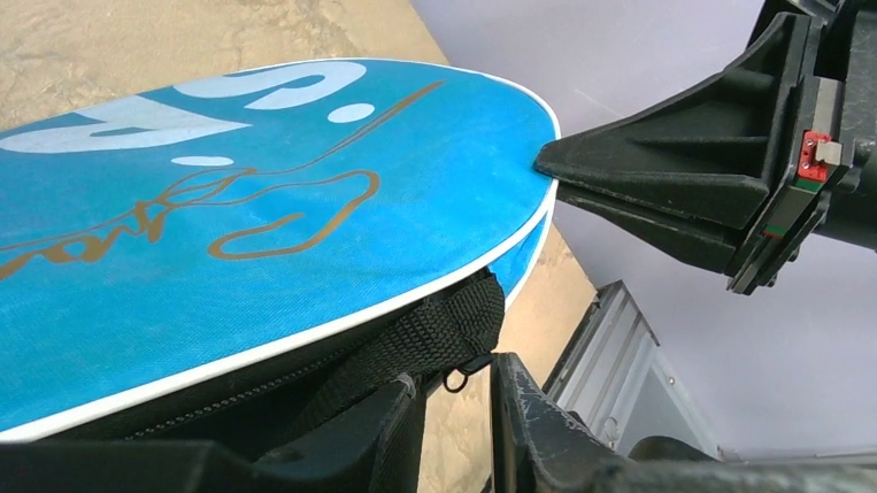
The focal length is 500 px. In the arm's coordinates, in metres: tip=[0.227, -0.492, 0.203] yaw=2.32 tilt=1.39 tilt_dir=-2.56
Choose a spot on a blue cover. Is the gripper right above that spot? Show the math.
Blue cover: pixel (238, 209)
Going straight down, the gripper lands at: (468, 363)
Gap right in the picture ≈ -0.066 m
Gap up in the picture ≈ 0.039 m
Picture right, in the arm's axes = (cos(yaw), sin(yaw)) = (cos(2.32), sin(2.32)) = (-0.681, 0.732)
Picture up, in the arm's axes = (-sin(yaw), cos(yaw)) = (-0.732, -0.681)
Move = gap right · picture right + gap up · picture up = -0.066 · (-0.681, 0.732) + 0.039 · (-0.732, -0.681) = (0.016, -0.075) m
New position = tip + move = (0.227, -0.492) + (0.016, -0.075) = (0.243, -0.567) m
Distance to move = √(0.016² + (-0.075)²) = 0.077 m
Lined up (within 0.02 m)? 0.077 ≥ 0.02, so no
